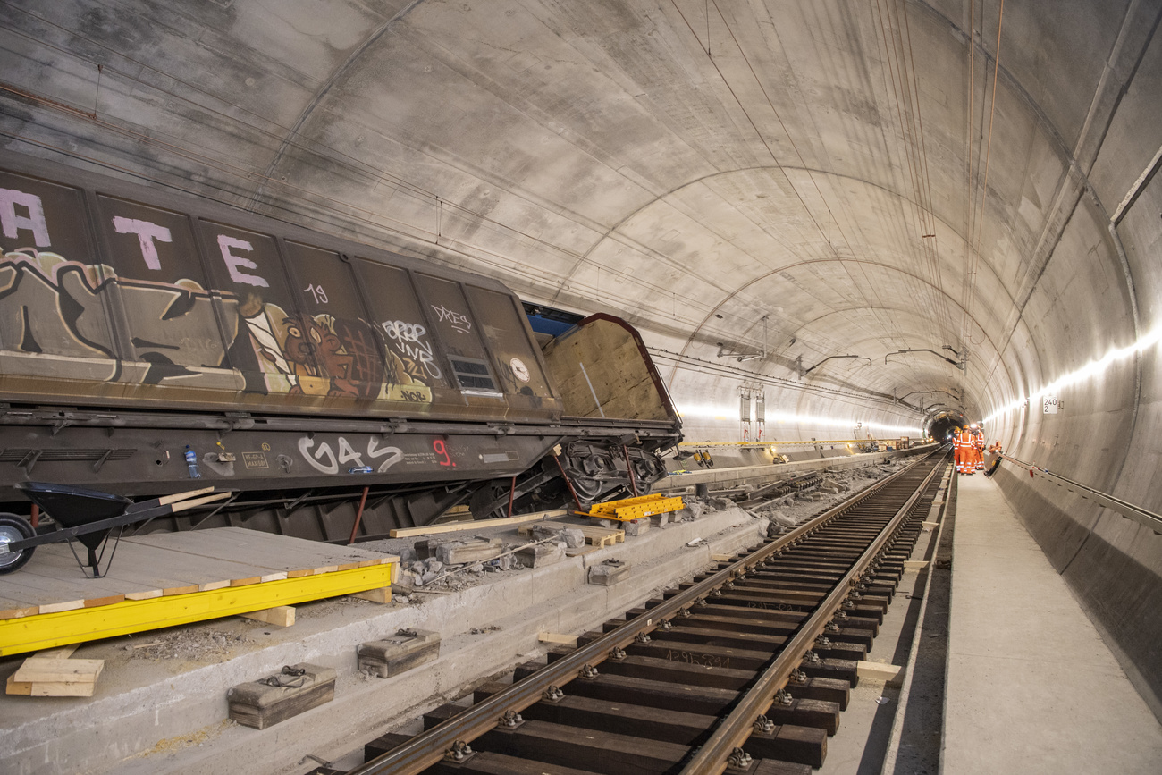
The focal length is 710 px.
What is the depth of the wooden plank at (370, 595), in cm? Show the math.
Endpoints: (350, 595), (391, 588)
Physical size ≈ 29.0 cm
Size in pixels = √((391 − 350)² + (595 − 588)²) = 42 px
Distance = focal length × physical size / size in pixels = 710 × 29.0 / 42 = 490.2 cm
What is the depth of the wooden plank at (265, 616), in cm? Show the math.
Endpoints: (239, 615), (295, 615)
Physical size ≈ 33.8 cm
Size in pixels = 295 − 239 = 56 px
Distance = focal length × physical size / size in pixels = 710 × 33.8 / 56 = 428.5 cm
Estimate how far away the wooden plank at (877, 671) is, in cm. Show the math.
Endpoints: (856, 668), (903, 676)
Physical size ≈ 33.0 cm
Size in pixels = √((903 − 856)² + (676 − 668)²) = 48 px
Distance = focal length × physical size / size in pixels = 710 × 33.0 / 48 = 488.1 cm
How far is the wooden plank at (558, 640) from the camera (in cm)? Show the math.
Endpoints: (537, 636), (577, 641)
Physical size ≈ 31.8 cm
Size in pixels = √((577 − 537)² + (641 − 636)²) = 40 px
Distance = focal length × physical size / size in pixels = 710 × 31.8 / 40 = 564.5 cm
